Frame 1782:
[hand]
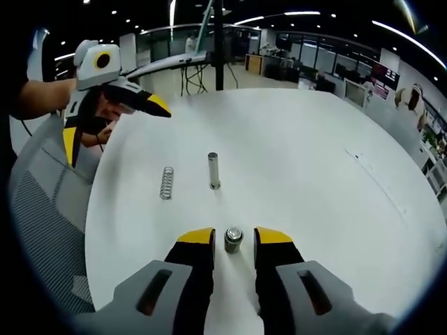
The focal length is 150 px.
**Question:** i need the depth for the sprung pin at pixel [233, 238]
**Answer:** Along the camera's viewing axis, the sprung pin at pixel [233, 238] is 4.1 in out.

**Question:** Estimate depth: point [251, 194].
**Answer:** Point [251, 194] has a depth from the camera of 7.9 in.

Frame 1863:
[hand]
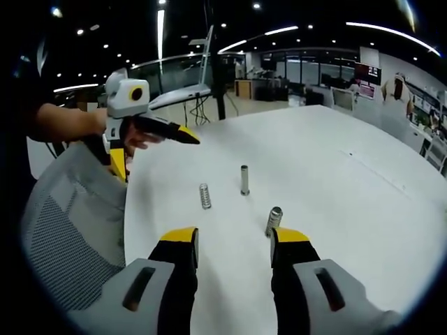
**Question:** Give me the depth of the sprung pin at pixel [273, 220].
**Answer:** In this image, the depth of the sprung pin at pixel [273, 220] is roughly 6.3 in.

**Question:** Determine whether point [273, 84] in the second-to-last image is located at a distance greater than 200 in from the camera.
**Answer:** No.

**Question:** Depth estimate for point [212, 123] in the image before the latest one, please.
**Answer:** The camera is separated from point [212, 123] in the image before the latest one by 13.4 in.

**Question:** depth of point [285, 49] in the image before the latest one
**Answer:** The range from the camera to point [285, 49] in the image before the latest one is 131.4 in.

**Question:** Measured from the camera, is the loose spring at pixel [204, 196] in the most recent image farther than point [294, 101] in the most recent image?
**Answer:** No.

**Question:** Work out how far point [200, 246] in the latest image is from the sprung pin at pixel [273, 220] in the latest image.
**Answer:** Going straight from point [200, 246] in the latest image to the sprung pin at pixel [273, 220] in the latest image covers 4.1 in.

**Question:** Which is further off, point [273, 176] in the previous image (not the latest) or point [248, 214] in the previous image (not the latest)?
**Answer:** Between point [248, 214] in the previous image (not the latest) and point [273, 176] in the previous image (not the latest), the one that lies farther from the camera is point [273, 176] in the previous image (not the latest).

